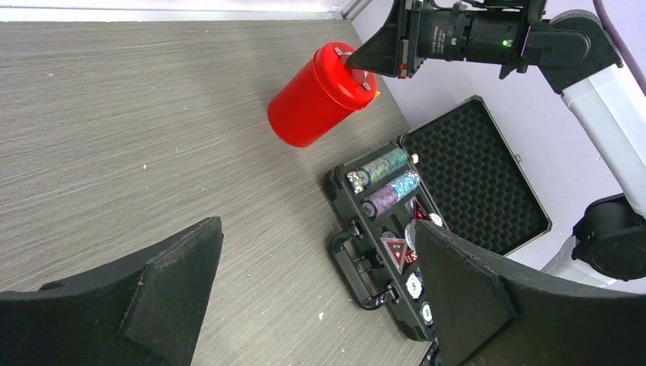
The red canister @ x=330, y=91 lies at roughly 467 millimetres from the camera.
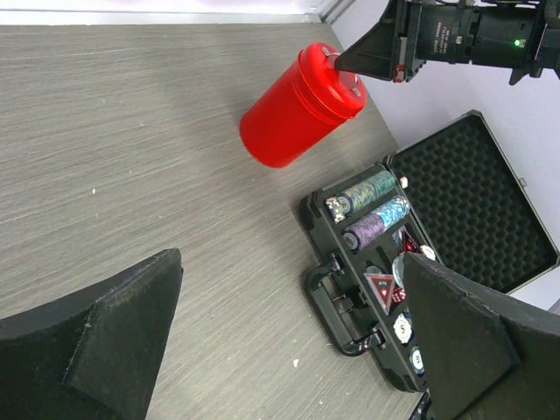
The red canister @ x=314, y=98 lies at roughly 467 millimetres from the camera.
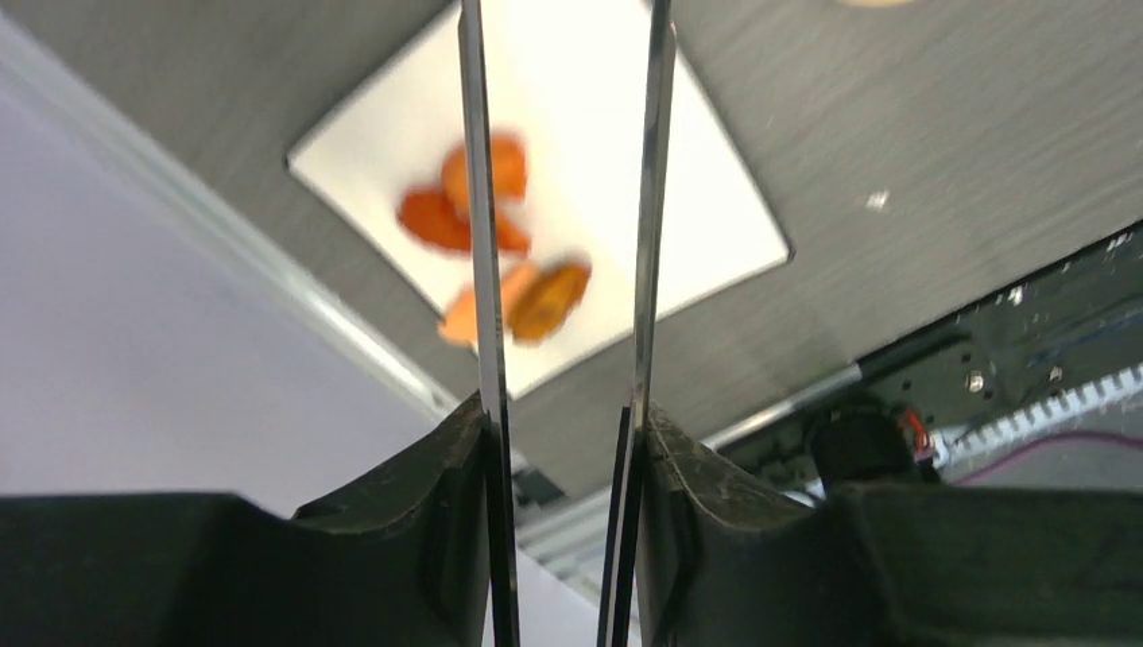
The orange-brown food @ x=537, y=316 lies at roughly 370 millimetres from the camera.
